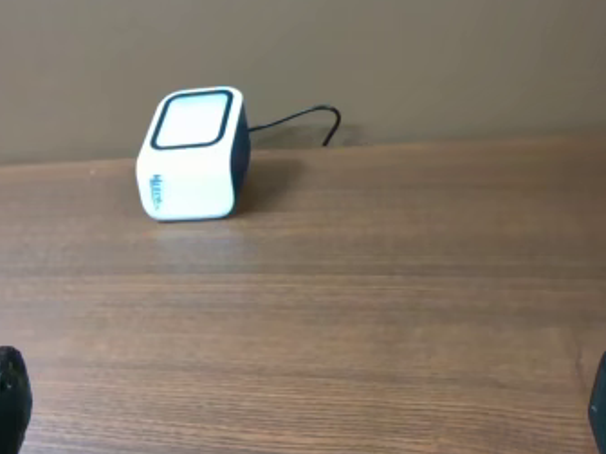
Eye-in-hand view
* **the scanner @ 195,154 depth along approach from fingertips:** 401 mm
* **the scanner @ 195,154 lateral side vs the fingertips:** left
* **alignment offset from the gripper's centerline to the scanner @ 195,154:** 104 mm left, 137 mm down
